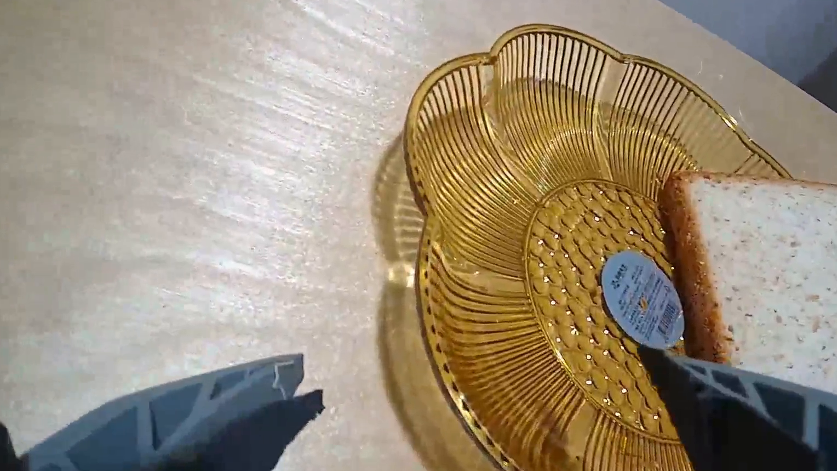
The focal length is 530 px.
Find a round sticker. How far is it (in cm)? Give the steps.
Position in the image: (638, 293)
Edges: (610, 256), (674, 343)
Apparent span = sqrt((674 - 610)**2 + (343 - 256)**2) = 108 px
Physical span ~ 4.0 cm
Distance = focal length * physical span / apparent span = 530 * 4.0 / 108 = 19.6 cm
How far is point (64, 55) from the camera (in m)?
0.14
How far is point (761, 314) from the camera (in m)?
0.20
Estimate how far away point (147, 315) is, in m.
0.12
